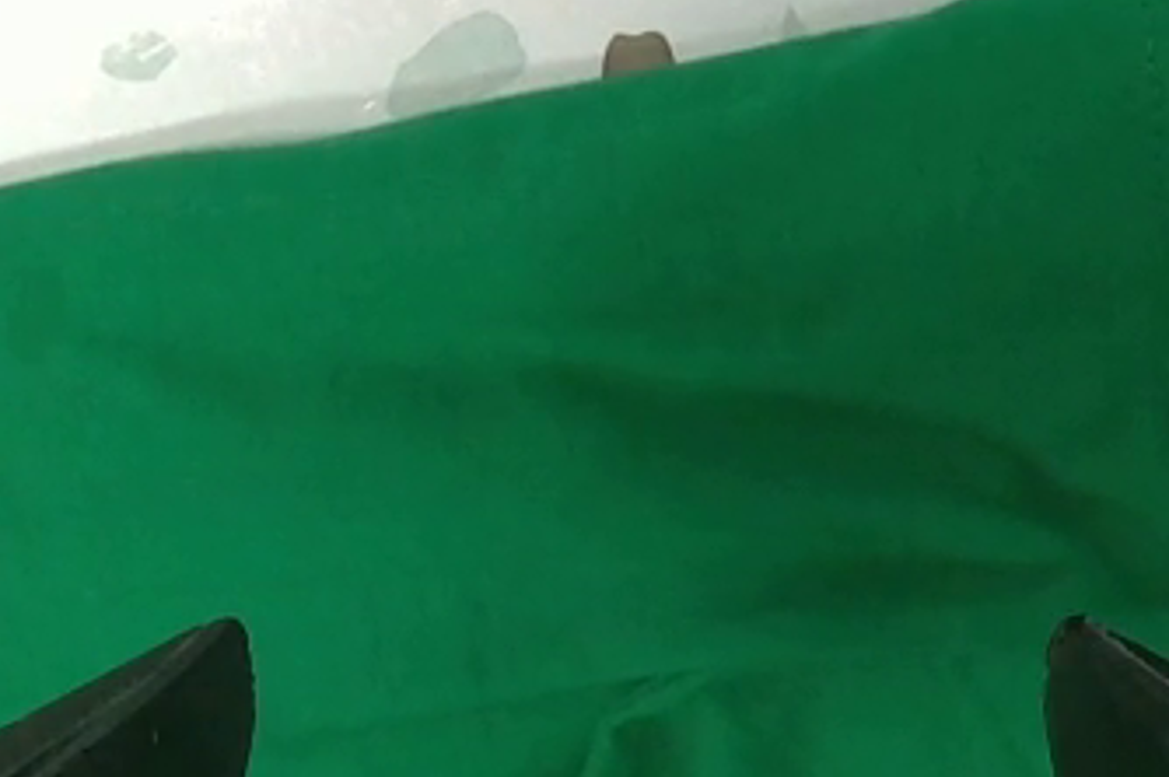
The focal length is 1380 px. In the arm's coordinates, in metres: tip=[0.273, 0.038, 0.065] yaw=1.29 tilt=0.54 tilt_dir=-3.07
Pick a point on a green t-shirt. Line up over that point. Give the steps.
Green t-shirt: at (649, 453)
Where the gripper would land: (721, 493)
Gap right in the picture ≈ -0.011 m
Gap up in the picture ≈ 0.005 m
Picture right, in the arm's axes = (cos(yaw), sin(yaw)) = (cos(1.29), sin(1.29)) = (0.277, 0.961)
Picture up, in the arm's axes = (-sin(yaw), cos(yaw)) = (-0.961, 0.277)
Move = gap right · picture right + gap up · picture up = -0.011 · (0.277, 0.961) + 0.005 · (-0.961, 0.277) = (-0.008, -0.009) m
New position = tip + move = (0.273, 0.038) + (-0.008, -0.009) = (0.265, 0.029) m
Length of the move = √((-0.008)² + (-0.009)²) = 0.012 m
Lined up before moving (within 0.02 m)? 0.012 < 0.02, so yes
